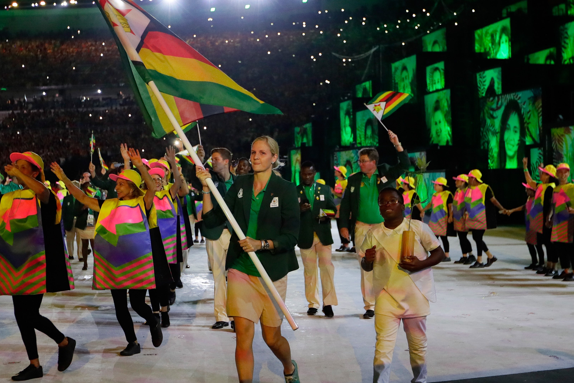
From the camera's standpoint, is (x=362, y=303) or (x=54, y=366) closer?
(x=54, y=366)

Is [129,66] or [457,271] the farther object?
[457,271]

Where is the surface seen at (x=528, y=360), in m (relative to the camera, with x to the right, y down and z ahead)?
(1.92, 1.34, 5.50)

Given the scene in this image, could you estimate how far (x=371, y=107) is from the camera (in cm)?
1013

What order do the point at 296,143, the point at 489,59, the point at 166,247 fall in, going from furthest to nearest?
the point at 296,143, the point at 489,59, the point at 166,247

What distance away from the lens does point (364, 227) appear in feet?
24.5

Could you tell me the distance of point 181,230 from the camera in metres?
7.90

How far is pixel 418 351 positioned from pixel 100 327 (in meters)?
3.73

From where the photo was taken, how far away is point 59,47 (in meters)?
40.3

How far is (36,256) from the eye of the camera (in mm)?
4958

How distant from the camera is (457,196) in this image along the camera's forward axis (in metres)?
12.5

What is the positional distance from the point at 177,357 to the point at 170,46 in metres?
2.55

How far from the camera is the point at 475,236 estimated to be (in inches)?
471

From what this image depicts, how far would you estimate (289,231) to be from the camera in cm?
423

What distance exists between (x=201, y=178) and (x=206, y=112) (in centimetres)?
102

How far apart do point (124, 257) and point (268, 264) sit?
1.78m

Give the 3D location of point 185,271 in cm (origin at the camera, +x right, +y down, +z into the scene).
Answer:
(-173, 138, 1154)

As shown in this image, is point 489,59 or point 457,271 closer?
point 457,271

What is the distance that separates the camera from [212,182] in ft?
12.9

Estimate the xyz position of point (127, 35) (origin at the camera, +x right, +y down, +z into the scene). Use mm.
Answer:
(-1111, -1089, 4651)

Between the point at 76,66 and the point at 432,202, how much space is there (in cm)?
3180

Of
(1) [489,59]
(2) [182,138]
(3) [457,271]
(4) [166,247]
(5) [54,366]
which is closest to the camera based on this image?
(2) [182,138]

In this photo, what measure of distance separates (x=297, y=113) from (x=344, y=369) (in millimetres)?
30198
